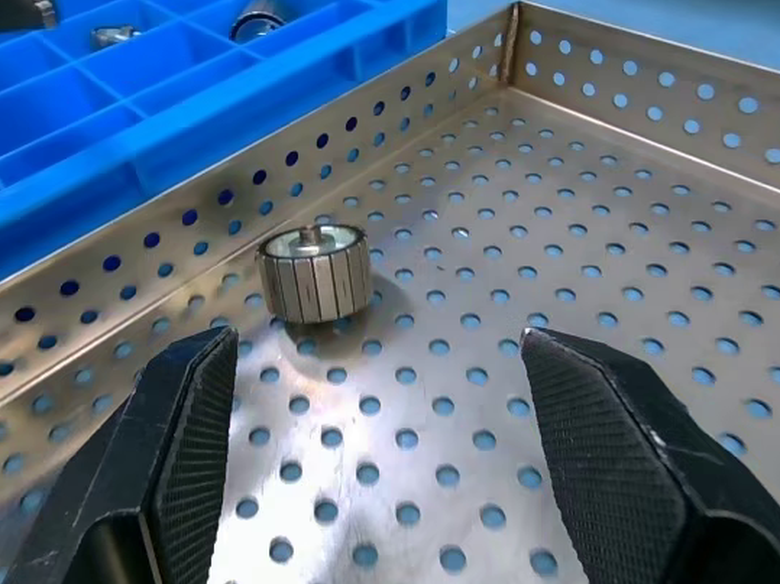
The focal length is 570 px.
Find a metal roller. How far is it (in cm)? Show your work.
Location: (316, 278)
Edges: (262, 281), (369, 266)
Size in the image = √((369 - 262)² + (281 - 266)²) = 108 px
Real size ≈ 3.4 cm
Depth = focal length × real size / size in the image = 570 × 3.4 / 108 = 17.9 cm
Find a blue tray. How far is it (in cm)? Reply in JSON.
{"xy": [49, 136], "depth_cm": 21.5}
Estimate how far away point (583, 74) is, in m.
0.24
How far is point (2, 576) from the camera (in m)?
0.14
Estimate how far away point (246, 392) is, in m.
0.17
